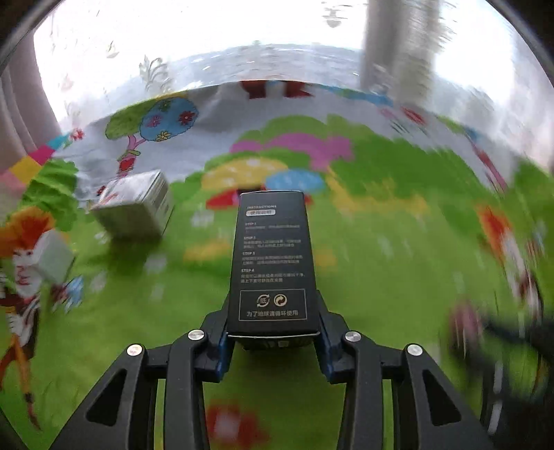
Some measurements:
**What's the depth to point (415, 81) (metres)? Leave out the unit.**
0.234

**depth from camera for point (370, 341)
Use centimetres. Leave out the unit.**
7.1

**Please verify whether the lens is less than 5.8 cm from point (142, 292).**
Nope.

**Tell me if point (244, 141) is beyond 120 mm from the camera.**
Yep.

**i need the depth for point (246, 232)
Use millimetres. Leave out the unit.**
111

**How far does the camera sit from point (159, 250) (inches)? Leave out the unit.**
6.2

